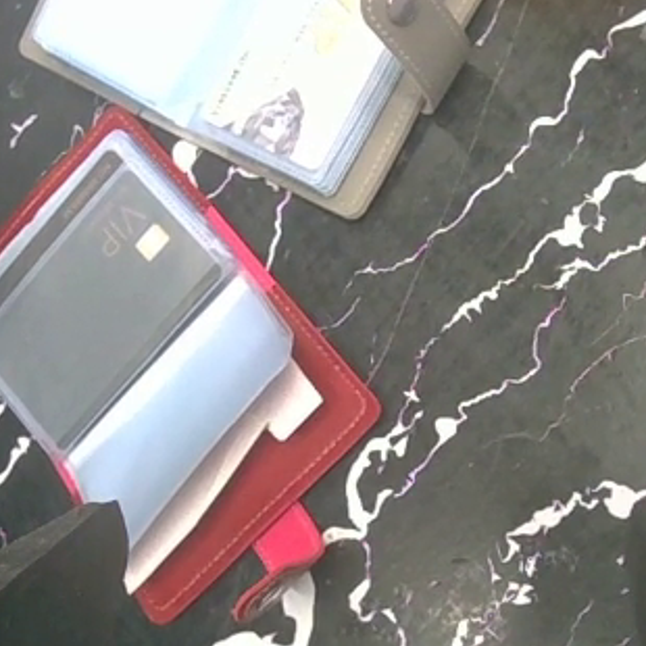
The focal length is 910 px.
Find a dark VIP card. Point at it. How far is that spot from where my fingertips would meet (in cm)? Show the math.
Where the fingertips would meet: pixel (337, 512), depth ≈ 14.9 cm
Dark VIP card: pixel (109, 280), depth ≈ 30.7 cm
Ahead = object depth - fingertip depth = 30.7 - 14.9 = 15.8 cm
Right of the fingertips ≈ -8.6 cm
Down from the fingertips ≈ -6.0 cm
Distance = √(ahead² + right² + down²) = √(15.8² + (-8.6)² + (-6.0)²) = 19.0 cm
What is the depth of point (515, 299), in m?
0.27
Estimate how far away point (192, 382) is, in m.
0.29
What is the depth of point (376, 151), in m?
0.29
